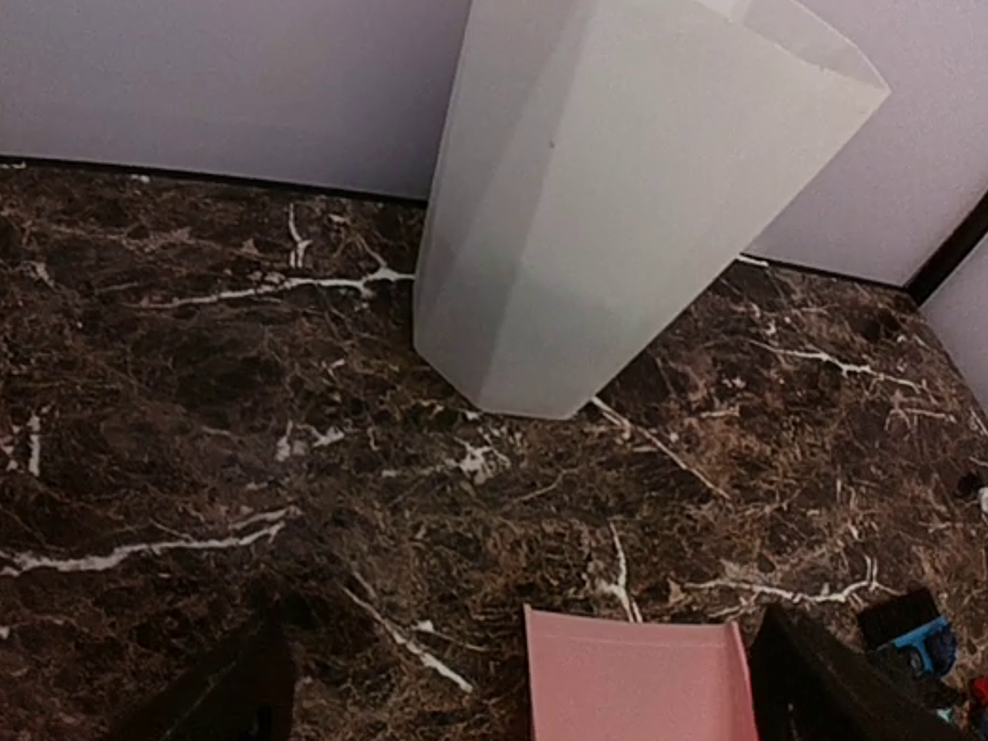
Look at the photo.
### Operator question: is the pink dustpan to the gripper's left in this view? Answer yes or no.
No.

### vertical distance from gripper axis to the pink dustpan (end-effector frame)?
The vertical component of the pink dustpan's offset from the gripper axis, in the wrist image, is 236 millimeters down.

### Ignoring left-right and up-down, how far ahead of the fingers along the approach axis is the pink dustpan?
For the fingertips to be even with the pink dustpan, the arm must advance 142 millimeters.

